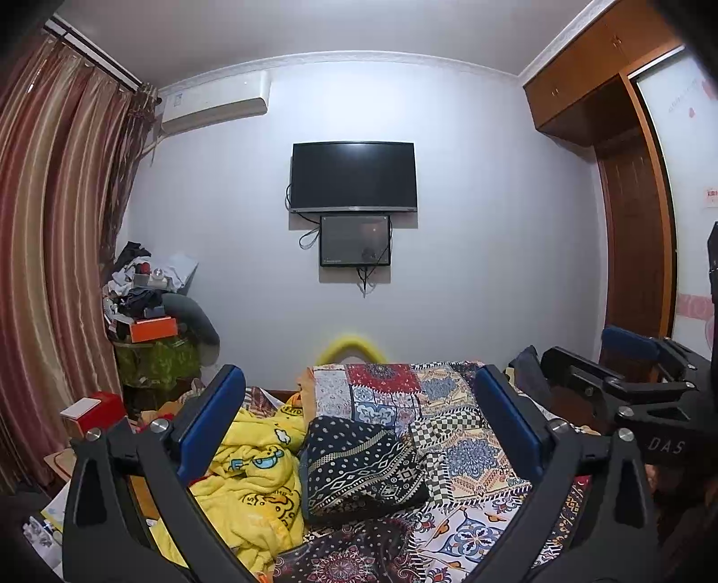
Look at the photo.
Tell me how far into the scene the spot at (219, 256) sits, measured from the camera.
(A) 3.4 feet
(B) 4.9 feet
B
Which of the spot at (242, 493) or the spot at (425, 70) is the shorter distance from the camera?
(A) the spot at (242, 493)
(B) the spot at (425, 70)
A
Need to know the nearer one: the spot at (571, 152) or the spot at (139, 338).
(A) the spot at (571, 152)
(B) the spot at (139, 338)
B
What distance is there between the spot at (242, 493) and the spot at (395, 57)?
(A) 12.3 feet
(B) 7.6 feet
B
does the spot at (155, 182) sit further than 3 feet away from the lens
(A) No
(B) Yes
B
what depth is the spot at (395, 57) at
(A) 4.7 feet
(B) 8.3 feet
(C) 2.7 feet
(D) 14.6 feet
A
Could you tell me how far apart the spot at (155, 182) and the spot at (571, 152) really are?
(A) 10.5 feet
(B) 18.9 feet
A
